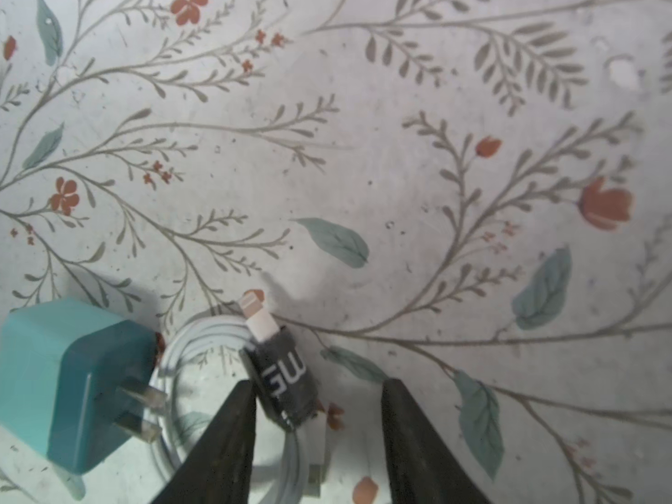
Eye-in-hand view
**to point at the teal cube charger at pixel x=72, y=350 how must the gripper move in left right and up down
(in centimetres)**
Left: 8 centimetres, up: 1 centimetre.

